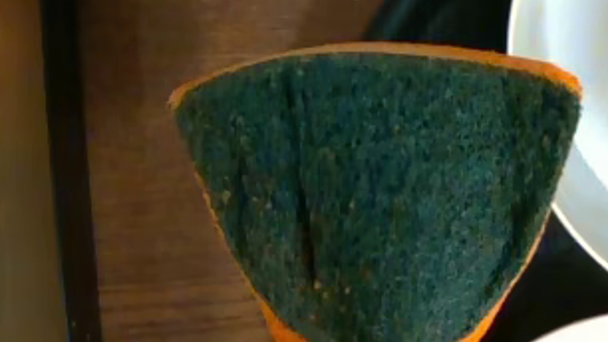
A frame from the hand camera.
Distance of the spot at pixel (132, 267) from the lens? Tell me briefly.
Close to 244mm.

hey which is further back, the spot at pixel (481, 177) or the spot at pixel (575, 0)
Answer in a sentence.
The spot at pixel (575, 0) is further away.

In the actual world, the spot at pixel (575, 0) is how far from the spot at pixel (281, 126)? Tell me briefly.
Around 173mm, point to point.

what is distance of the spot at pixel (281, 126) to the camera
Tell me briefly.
92mm or so.

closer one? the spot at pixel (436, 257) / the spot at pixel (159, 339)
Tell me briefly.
Closer: the spot at pixel (436, 257)

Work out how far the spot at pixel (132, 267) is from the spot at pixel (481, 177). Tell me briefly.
Somewhere around 181mm.

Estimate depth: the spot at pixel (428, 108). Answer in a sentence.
The depth is 89mm.

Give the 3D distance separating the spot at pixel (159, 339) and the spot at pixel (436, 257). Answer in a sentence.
I get 178mm.

